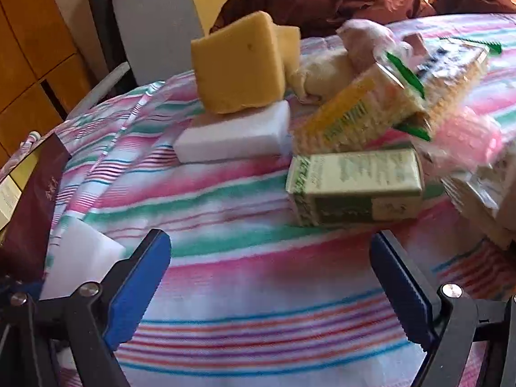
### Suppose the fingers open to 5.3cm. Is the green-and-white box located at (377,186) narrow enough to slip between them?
Yes.

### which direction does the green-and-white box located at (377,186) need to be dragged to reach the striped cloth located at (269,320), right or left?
Left.

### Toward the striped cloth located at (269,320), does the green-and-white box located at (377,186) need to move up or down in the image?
Down.

